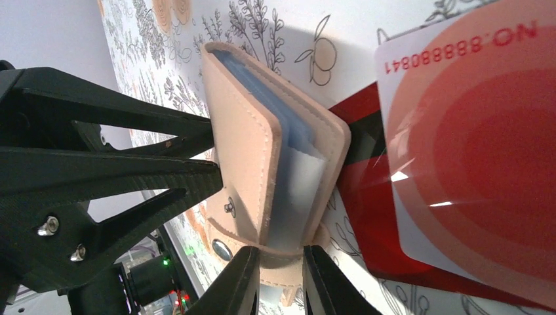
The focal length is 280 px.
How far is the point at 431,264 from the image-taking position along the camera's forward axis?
0.226 feet

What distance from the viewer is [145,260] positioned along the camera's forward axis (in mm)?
473

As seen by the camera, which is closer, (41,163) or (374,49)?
(374,49)

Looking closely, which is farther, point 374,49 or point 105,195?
point 105,195

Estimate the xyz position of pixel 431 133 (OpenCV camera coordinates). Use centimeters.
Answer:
(3.3, -0.6, 6.0)

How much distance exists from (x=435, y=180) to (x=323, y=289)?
0.035 meters

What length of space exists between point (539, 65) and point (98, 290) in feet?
1.541

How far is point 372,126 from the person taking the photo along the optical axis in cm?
7.3

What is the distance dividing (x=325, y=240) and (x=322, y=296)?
4.4cm

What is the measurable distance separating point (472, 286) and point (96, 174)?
0.114 m

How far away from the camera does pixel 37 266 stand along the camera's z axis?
0.104m

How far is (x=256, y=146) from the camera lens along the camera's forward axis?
78 mm

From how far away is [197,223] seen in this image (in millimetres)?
277

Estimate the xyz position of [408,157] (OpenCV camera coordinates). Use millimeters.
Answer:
(31, -1, 67)

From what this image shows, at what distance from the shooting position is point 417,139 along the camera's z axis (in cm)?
6.3

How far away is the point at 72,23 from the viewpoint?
463mm

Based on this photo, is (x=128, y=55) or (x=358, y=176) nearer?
(x=358, y=176)

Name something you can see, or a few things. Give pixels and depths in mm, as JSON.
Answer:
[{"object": "red blot", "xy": [473, 170], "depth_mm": 55}]
